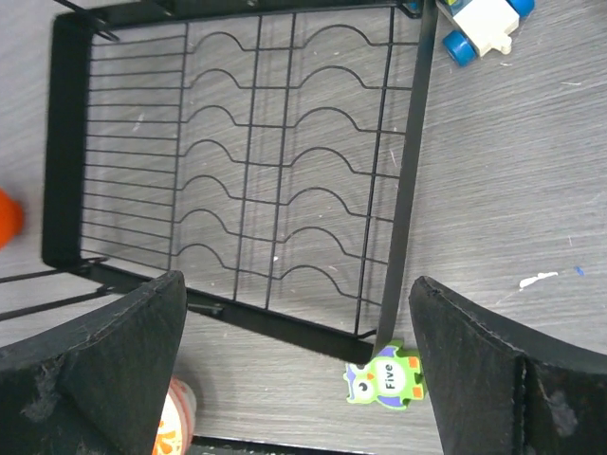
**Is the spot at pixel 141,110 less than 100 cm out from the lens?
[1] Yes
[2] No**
[1] Yes

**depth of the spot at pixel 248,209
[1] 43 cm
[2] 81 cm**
[1] 43 cm

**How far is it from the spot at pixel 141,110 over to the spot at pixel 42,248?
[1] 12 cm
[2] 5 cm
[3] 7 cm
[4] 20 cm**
[4] 20 cm

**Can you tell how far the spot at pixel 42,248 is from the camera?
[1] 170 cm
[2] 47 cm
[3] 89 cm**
[2] 47 cm

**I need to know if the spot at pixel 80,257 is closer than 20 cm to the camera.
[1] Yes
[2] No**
[2] No

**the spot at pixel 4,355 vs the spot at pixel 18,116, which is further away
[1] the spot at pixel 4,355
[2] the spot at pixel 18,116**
[2] the spot at pixel 18,116

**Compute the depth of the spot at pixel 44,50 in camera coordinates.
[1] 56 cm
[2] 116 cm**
[1] 56 cm

